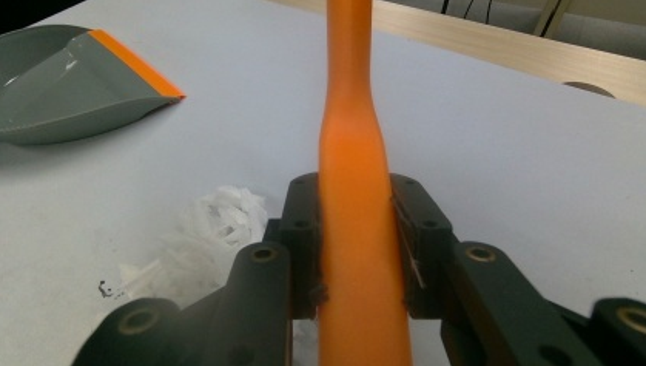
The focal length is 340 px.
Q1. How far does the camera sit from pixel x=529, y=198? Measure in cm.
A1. 19.7 centimetres

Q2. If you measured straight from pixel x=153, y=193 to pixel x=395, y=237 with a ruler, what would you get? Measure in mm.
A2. 182 millimetres

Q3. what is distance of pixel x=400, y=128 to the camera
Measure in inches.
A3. 9.4 inches

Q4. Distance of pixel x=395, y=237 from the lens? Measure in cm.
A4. 9.0 centimetres

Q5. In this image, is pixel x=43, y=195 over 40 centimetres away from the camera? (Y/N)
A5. N

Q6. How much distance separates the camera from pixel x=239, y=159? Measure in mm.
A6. 231 millimetres

